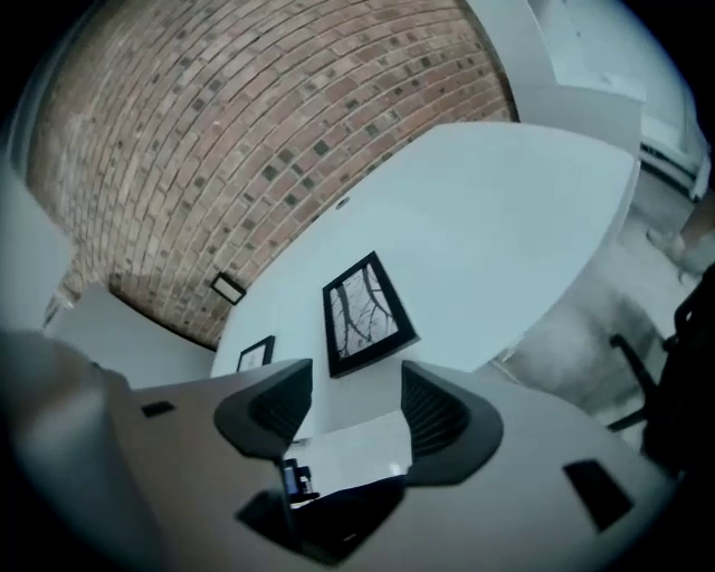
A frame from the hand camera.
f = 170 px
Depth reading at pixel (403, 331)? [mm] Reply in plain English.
The range from the camera to pixel (403, 331) is 168 millimetres.
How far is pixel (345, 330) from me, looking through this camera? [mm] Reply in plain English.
Judging by eye, pixel (345, 330) is 217 millimetres from the camera.
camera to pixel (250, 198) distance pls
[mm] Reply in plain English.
The depth at pixel (250, 198) is 506 millimetres.
